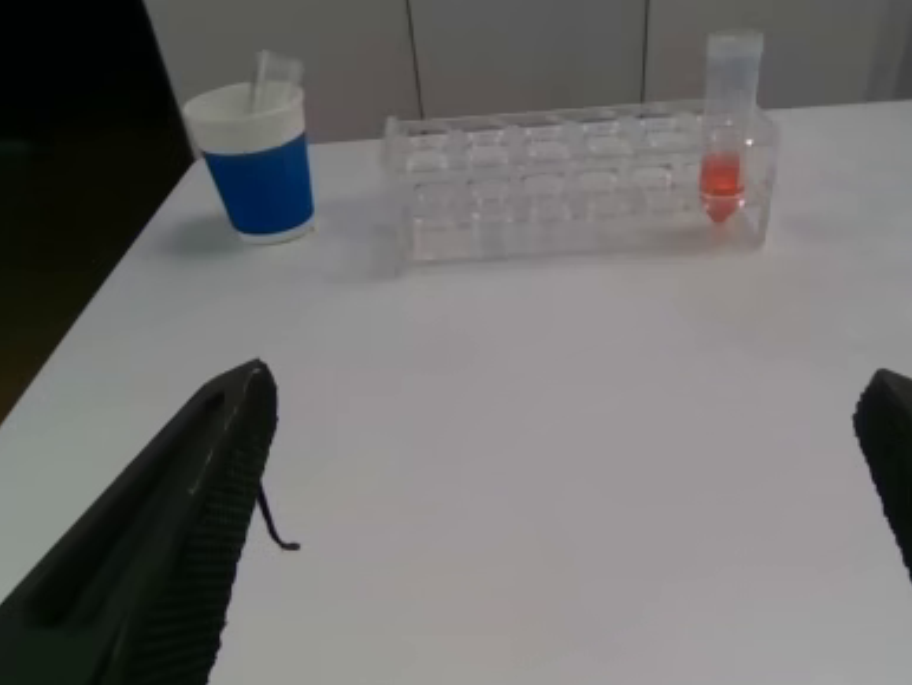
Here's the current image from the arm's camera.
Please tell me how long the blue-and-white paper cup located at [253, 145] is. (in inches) 4.3 in.
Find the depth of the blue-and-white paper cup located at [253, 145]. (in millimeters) 486 mm.
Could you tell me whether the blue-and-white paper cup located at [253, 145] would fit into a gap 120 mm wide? Yep.
